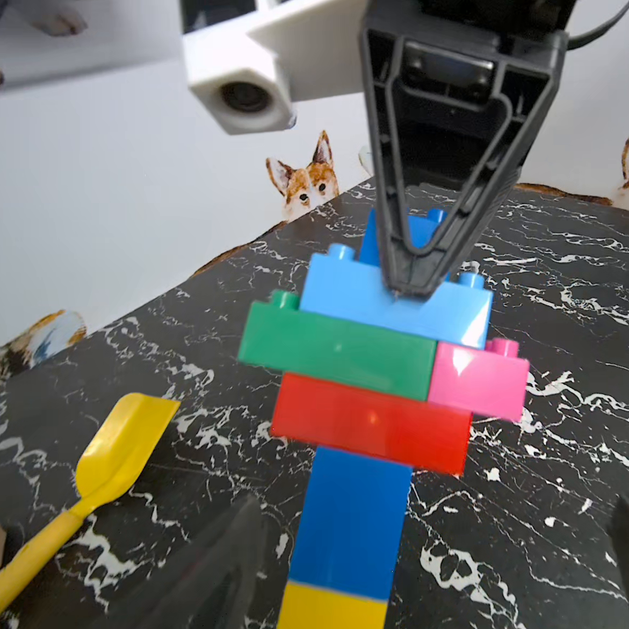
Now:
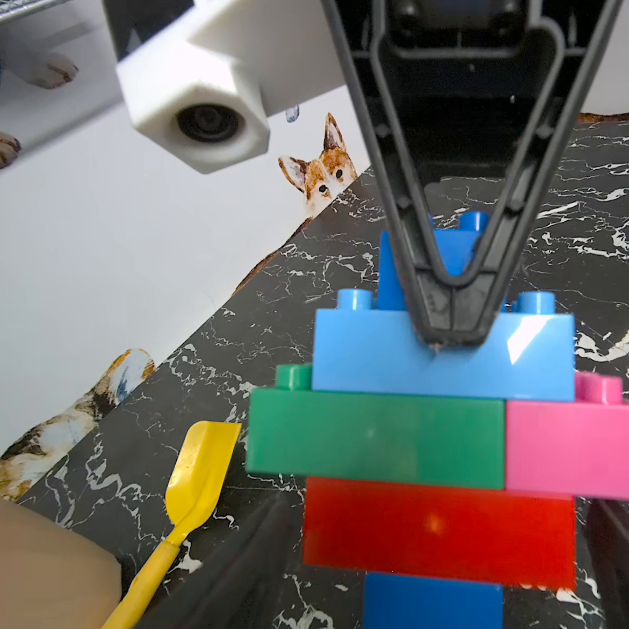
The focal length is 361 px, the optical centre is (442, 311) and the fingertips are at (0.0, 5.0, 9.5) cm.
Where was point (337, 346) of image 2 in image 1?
[324, 281]
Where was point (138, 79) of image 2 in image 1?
[198, 51]
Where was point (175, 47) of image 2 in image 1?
[234, 35]
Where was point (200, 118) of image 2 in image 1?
[239, 92]
